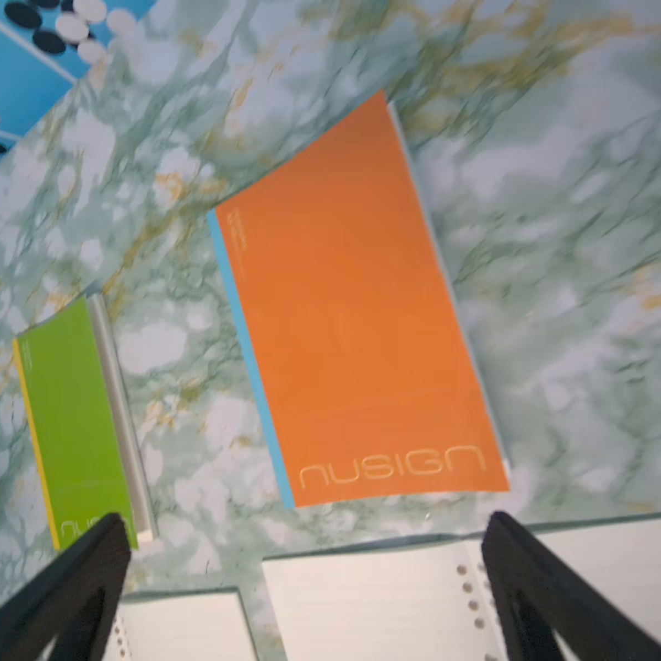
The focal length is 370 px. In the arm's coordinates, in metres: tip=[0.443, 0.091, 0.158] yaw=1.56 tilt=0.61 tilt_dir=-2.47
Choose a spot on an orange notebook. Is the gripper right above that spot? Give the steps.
Orange notebook: pixel (368, 391)
Where the gripper would land: (387, 414)
Gap right in the picture ≈ -0.011 m
Gap up in the picture ≈ 0.012 m
Picture right, in the arm's axes = (cos(yaw), sin(yaw)) = (cos(1.56), sin(1.56)) = (0.011, 1.000)
Picture up, in the arm's axes = (-sin(yaw), cos(yaw)) = (-1.000, 0.011)
Move = gap right * picture right + gap up * picture up = -0.011 * (0.011, 1.000) + 0.012 * (-1.000, 0.011) = (-0.012, -0.011) m
Goal = tip + move = (0.443, 0.091) + (-0.012, -0.011) = (0.431, 0.080) m
Length of the move = sqrt((-0.012)^2 + (-0.011)^2) = 0.016 m
Lined up (within 0.02 m)? 0.016 < 0.02, so yes
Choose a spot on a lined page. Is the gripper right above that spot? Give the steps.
Lined page: pixel (375, 604)
Where the gripper would land: (387, 414)
Gap right in the picture ≈ -0.007 m
Gap up in the picture ≈ -0.115 m
Picture right, in the arm's axes = (cos(yaw), sin(yaw)) = (cos(1.56), sin(1.56)) = (0.011, 1.000)
Picture up, in the arm's axes = (-sin(yaw), cos(yaw)) = (-1.000, 0.011)
Move = gap right * picture right + gap up * picture up = -0.007 * (0.011, 1.000) + (-0.115) * (-1.000, 0.011) = (0.115, -0.008) m
Goal = tip + move = (0.443, 0.091) + (0.115, -0.008) = (0.558, 0.083) m
Length of the move = sqrt(0.115^2 + (-0.008)^2) = 0.115 m
Lined up (within 0.02 m)? 0.115 >= 0.02, so no
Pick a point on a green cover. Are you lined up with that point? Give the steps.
Green cover: pixel (56, 352)
Where the gripper would land: (387, 414)
Gap right in the picture ≈ -0.307 m
Gap up in the picture ≈ 0.025 m
Picture right, in the arm's axes = (cos(yaw), sin(yaw)) = (cos(1.56), sin(1.56)) = (0.011, 1.000)
Picture up, in the arm's axes = (-sin(yaw), cos(yaw)) = (-1.000, 0.011)
Move = gap right * picture right + gap up * picture up = -0.307 * (0.011, 1.000) + 0.025 * (-1.000, 0.011) = (-0.028, -0.307) m
Goal = tip + move = (0.443, 0.091) + (-0.028, -0.307) = (0.415, -0.216) m
Length of the move = sqrt((-0.028)^2 + (-0.307)^2) = 0.308 m
Lined up (within 0.02 m)? 0.308 >= 0.02, so no
